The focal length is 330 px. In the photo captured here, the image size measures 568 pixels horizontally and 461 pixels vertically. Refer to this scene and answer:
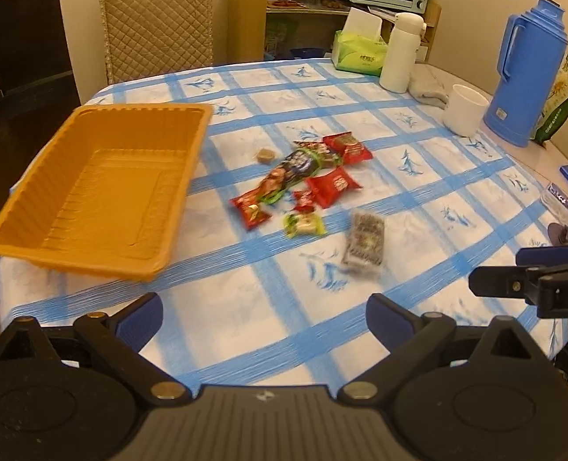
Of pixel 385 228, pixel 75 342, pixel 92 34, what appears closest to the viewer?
pixel 75 342

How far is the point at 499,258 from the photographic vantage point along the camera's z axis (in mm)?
370

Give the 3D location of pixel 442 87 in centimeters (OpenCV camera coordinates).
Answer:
(41.8, -36.5, 72.2)

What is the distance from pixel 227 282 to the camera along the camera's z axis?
12.42 inches

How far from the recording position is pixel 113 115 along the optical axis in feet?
1.300

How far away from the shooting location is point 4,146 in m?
1.536

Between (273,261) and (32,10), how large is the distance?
3.037m

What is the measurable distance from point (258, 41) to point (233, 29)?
266mm

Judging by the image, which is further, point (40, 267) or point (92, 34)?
point (92, 34)

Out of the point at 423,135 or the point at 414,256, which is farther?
the point at 423,135

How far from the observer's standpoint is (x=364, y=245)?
1.104ft

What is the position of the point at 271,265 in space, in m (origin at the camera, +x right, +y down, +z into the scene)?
(-0.012, 0.036, 0.333)

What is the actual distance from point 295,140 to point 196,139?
0.575 ft

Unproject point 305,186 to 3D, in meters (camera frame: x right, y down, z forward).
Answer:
(0.027, -0.057, 0.418)

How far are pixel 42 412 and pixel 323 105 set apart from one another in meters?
0.600

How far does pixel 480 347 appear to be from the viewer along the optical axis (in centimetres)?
7.0

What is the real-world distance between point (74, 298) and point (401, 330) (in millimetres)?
305

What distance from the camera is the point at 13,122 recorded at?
1714 millimetres

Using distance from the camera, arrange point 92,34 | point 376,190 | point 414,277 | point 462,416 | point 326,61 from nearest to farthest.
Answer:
1. point 462,416
2. point 414,277
3. point 376,190
4. point 326,61
5. point 92,34

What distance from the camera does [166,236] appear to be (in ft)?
0.861

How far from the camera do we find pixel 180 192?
0.300 metres

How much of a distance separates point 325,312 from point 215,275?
0.113 m

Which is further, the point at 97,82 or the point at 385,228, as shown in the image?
the point at 97,82
